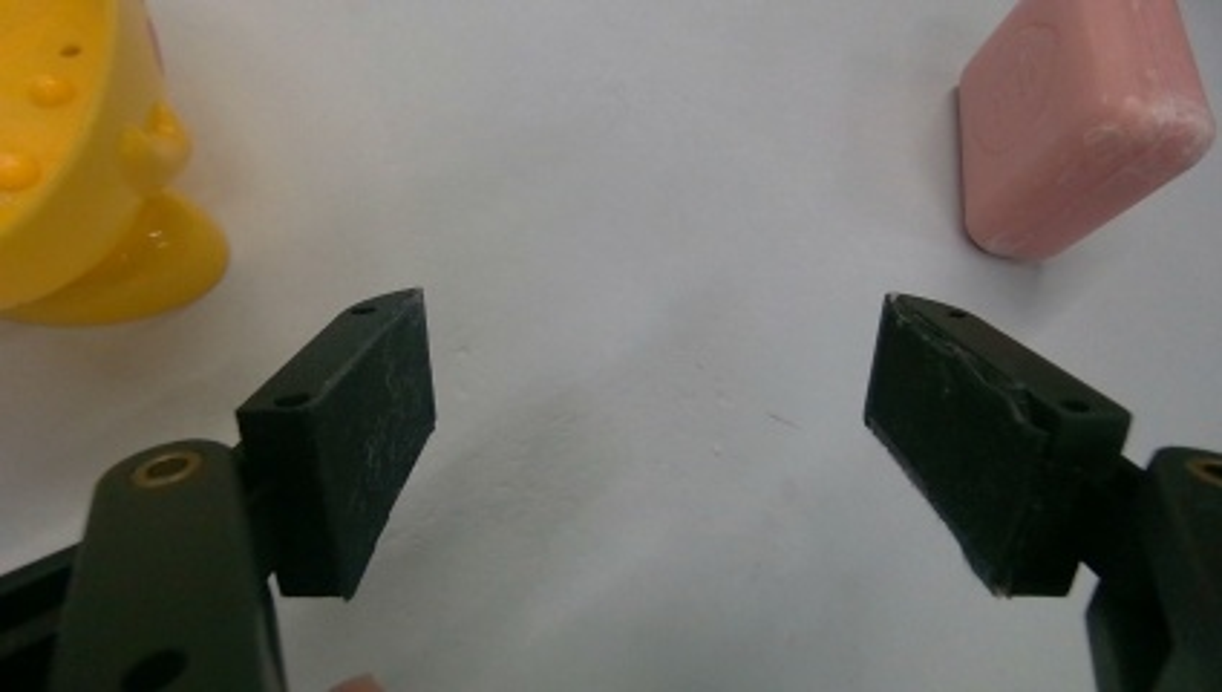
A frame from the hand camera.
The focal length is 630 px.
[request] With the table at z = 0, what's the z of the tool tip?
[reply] The tool tip's height over the table is 1.7 inches.
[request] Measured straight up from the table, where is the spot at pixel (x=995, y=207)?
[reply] Measured up from the table, the spot at pixel (x=995, y=207) is at 0.6 inches.
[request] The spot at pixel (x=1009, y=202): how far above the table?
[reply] The spot at pixel (x=1009, y=202) is 0.8 inches above the table.
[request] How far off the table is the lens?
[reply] The camera is 5.4 inches above the table.
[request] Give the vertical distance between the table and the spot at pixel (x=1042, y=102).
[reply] The spot at pixel (x=1042, y=102) is 1.5 inches above the table.
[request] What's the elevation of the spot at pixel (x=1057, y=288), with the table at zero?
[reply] Relative to the table, the height of the spot at pixel (x=1057, y=288) is 0.0 inches.
